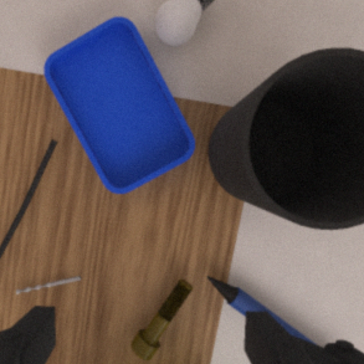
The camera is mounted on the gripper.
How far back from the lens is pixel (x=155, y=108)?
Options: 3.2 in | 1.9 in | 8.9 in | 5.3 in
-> 8.9 in
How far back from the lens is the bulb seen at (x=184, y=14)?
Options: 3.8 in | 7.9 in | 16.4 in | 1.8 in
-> 7.9 in
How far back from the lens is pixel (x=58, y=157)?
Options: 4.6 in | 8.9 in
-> 8.9 in
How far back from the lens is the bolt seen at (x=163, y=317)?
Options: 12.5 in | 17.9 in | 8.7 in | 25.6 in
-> 8.7 in
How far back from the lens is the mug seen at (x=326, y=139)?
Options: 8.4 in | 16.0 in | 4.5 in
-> 8.4 in
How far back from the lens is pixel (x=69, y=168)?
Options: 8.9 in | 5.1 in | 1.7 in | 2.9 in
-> 8.9 in
